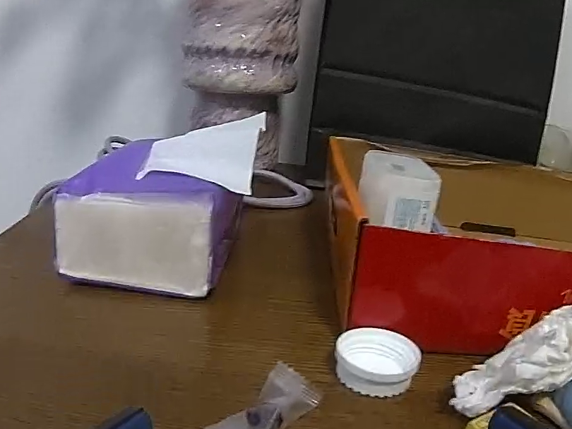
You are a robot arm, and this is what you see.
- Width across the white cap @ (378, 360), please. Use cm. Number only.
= 4.0
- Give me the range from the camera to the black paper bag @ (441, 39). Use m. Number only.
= 0.500
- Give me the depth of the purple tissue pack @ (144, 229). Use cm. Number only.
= 28.5
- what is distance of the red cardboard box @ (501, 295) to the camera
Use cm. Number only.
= 26.6
